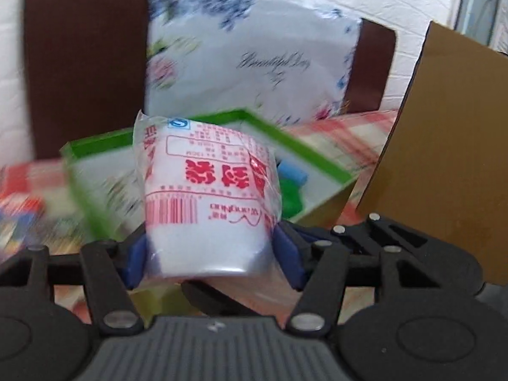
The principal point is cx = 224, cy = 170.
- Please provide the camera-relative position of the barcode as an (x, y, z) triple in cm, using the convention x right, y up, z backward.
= (-1.8, -2.2, -12.7)
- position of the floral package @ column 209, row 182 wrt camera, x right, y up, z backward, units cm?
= (-0.2, -1.2, -13.6)
